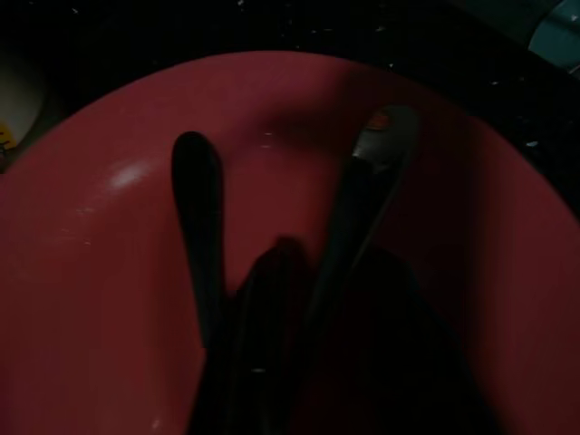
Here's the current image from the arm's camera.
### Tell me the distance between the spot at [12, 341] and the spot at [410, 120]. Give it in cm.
roughly 13.6 cm

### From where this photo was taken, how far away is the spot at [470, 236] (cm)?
roughly 9.9 cm

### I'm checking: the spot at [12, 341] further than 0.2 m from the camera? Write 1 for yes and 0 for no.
0

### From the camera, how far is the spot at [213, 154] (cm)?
roughly 12.3 cm

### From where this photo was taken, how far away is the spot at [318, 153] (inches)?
roughly 4.8 in

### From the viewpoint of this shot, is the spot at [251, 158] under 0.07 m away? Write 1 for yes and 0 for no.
0

